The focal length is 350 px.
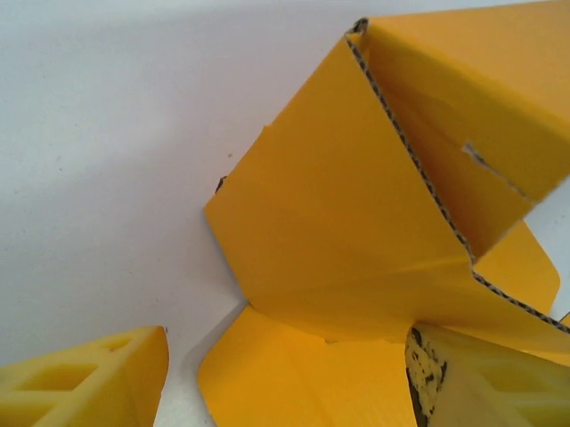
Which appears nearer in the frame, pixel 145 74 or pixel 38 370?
pixel 38 370

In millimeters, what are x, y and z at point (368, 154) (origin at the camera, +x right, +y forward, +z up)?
(17, 67, 11)

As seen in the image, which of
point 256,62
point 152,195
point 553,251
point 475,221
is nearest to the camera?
point 475,221

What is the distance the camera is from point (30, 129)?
0.407ft

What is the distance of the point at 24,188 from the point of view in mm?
119

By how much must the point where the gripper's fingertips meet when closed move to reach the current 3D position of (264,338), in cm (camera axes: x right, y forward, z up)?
(-0.9, 4.6, -1.5)

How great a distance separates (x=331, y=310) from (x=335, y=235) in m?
0.035

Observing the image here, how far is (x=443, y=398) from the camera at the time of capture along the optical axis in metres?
0.072

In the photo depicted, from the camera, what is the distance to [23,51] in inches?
5.09

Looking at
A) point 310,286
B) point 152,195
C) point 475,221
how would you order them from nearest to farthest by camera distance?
point 475,221 < point 310,286 < point 152,195

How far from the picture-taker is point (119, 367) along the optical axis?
2.75 inches

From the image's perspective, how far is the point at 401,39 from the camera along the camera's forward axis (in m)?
0.059

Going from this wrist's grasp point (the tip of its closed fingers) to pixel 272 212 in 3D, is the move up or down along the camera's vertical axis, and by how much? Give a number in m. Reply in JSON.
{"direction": "up", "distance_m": 0.035}

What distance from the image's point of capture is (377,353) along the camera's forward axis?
0.159m

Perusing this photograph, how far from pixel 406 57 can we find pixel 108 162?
11.5 centimetres

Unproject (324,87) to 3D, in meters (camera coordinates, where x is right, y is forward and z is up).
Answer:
(0.008, 0.069, 0.025)

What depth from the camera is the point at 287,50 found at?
0.185 m

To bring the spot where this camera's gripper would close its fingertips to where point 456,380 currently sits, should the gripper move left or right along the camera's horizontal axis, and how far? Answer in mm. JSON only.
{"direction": "right", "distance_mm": 31}

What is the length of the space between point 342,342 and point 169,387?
2.87 inches

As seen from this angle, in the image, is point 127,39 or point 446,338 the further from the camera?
point 127,39

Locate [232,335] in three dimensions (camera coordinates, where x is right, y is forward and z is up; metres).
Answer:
(-0.019, 0.135, -0.047)

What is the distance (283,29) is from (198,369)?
0.559 ft

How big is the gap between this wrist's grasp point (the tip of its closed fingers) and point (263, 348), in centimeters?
5.0

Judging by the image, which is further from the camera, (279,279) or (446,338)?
(279,279)

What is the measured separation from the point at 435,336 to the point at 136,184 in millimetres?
114

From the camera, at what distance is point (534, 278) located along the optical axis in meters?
0.224

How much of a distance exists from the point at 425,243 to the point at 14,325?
4.85 inches
